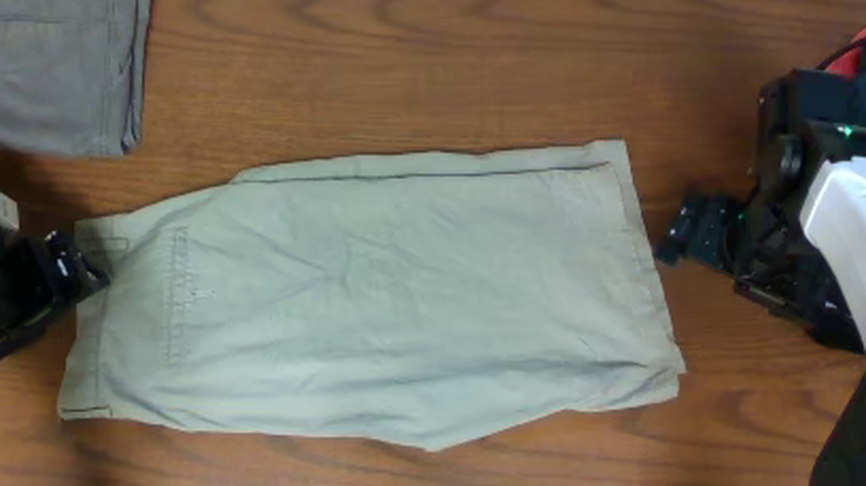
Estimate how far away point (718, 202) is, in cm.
80.7
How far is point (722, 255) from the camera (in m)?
0.793
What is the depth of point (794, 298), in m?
0.776
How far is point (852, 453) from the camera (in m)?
0.479
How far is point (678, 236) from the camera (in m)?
0.826
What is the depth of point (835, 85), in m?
0.698
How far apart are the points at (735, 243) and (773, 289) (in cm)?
5.3
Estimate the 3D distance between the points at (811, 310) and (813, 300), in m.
0.009
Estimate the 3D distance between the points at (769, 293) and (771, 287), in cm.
0.5
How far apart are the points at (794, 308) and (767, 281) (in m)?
0.031
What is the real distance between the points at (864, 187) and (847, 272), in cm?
5.4
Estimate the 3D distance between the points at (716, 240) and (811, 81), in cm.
15.1
